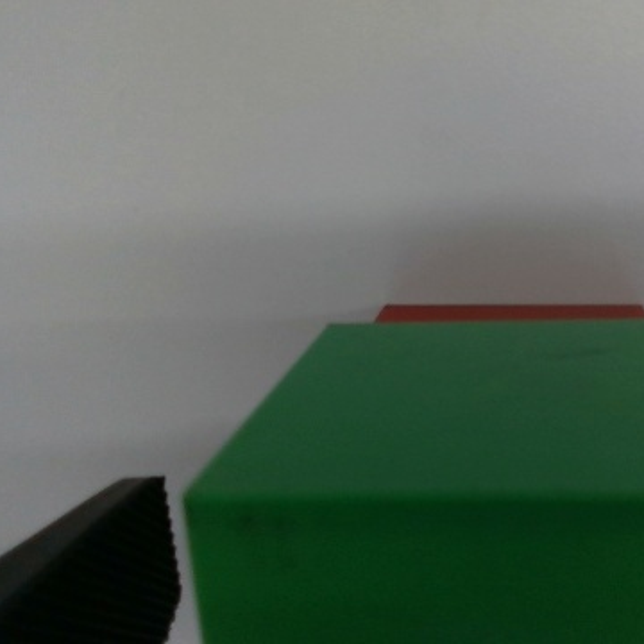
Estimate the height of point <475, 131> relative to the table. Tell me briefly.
It's 0 mm up.
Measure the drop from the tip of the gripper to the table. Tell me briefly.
I'd estimate 50 mm.
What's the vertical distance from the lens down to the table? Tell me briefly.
It's 158 mm up.
